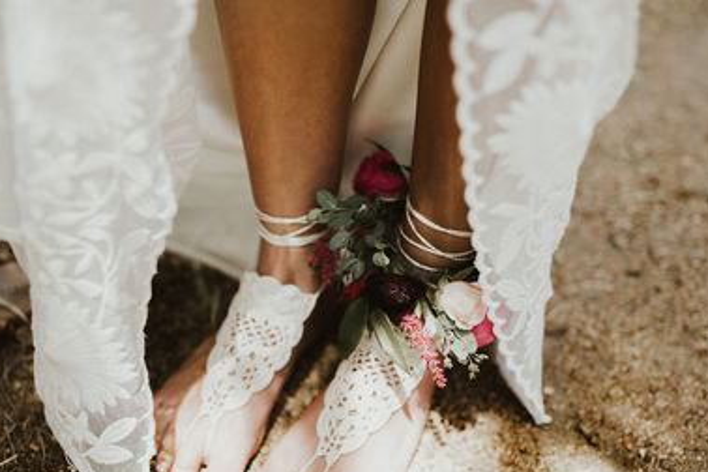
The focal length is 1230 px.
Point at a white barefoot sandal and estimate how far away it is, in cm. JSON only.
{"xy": [377, 368], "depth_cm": 82.9}
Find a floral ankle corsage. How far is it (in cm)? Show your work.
Location: (392, 280)
Edges: (328, 191), (471, 375)
Span in pixels = sqrt((471 - 328)**2 + (375 - 191)**2) = 233 px
True span ~ 15.4 cm
Distance = focal length * true span / span in pixels = 1230 * 15.4 / 233 = 81.3 cm
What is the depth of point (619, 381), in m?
0.895
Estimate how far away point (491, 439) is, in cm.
86.1
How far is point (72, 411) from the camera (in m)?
0.748
